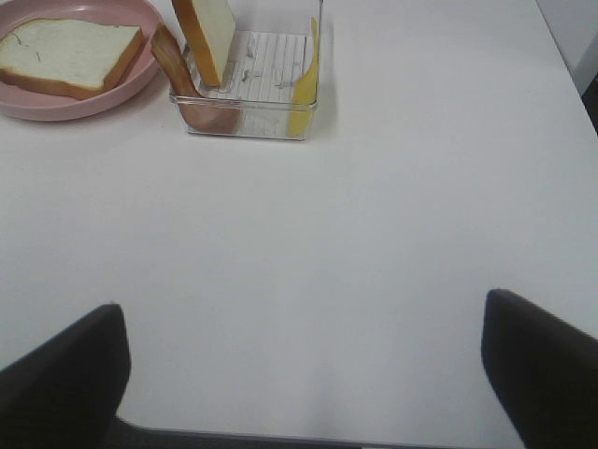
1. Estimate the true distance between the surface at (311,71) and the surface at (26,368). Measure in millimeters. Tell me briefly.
As the crow flies, the surface at (311,71) to the surface at (26,368) is 397 millimeters.
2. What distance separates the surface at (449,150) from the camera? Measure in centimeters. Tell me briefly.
Looking through the camera, the surface at (449,150) is about 45.0 centimeters away.
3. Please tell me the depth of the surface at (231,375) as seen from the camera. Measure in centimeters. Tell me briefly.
The surface at (231,375) appears at a camera distance of 32.1 centimeters.
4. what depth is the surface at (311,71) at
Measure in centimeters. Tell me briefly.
Along the camera's viewing axis, the surface at (311,71) is 44.5 centimeters out.
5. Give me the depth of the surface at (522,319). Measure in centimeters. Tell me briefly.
The camera is separated from the surface at (522,319) by 10.2 centimeters.
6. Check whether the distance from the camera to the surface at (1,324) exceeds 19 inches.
no
